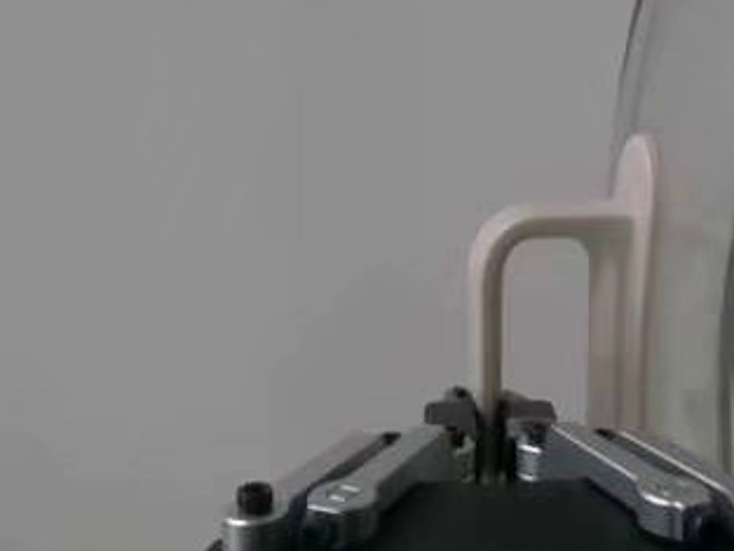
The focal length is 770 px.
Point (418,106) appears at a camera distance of 52.1 centimetres.
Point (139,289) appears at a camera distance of 55.8 centimetres.
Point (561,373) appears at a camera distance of 53.8 centimetres.
